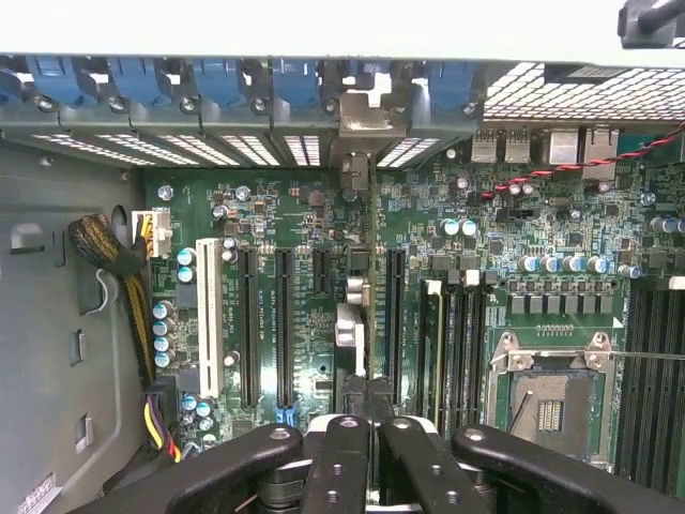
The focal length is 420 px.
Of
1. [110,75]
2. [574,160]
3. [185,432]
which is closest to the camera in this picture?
[110,75]

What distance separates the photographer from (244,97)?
118 millimetres

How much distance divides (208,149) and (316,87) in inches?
2.76

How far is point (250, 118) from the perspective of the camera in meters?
0.125

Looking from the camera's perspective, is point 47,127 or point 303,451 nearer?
point 303,451

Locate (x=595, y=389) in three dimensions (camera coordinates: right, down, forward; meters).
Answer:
(0.154, 0.077, 0.253)

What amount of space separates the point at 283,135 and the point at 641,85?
128 millimetres

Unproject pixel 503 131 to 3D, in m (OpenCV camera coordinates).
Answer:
(0.085, -0.069, 0.221)

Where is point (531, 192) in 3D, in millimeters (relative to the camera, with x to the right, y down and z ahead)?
(103, -38, 228)

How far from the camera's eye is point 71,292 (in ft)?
0.581

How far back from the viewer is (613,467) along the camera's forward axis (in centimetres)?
25.8

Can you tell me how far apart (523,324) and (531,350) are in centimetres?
1.6

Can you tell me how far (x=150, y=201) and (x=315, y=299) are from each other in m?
0.108

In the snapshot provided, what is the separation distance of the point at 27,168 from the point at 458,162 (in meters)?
0.200

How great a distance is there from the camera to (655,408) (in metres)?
0.256

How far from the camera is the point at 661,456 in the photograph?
0.259m

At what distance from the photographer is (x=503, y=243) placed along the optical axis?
24.3cm

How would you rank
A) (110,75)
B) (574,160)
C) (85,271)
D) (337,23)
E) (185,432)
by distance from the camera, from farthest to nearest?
(185,432), (574,160), (85,271), (110,75), (337,23)

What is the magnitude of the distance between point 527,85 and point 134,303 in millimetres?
210

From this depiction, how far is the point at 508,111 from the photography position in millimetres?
187

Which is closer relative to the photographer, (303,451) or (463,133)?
(303,451)

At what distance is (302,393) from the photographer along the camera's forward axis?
247mm
